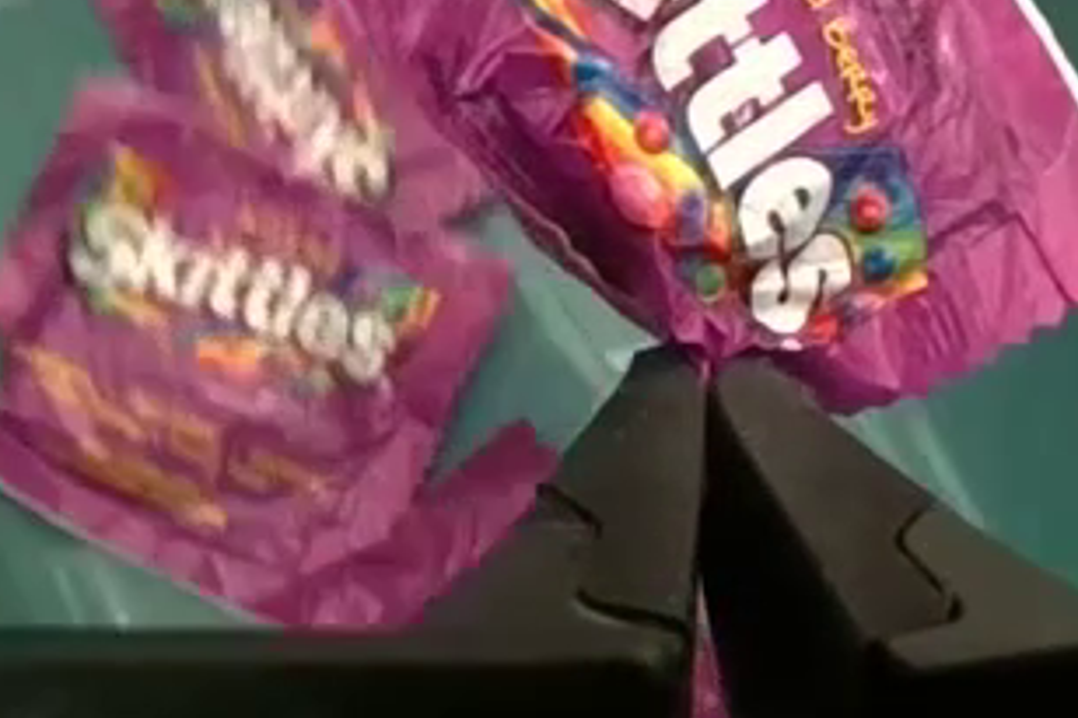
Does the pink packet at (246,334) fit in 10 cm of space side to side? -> yep
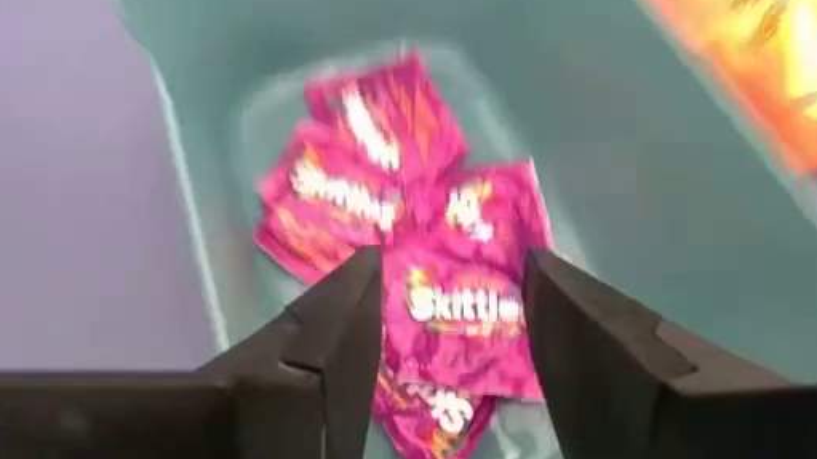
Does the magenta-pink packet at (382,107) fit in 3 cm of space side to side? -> nope
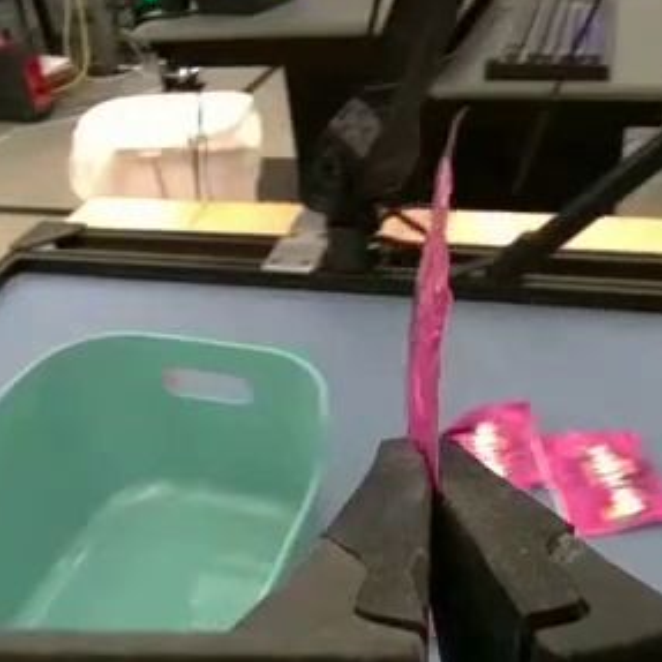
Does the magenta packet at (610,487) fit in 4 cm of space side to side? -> nope
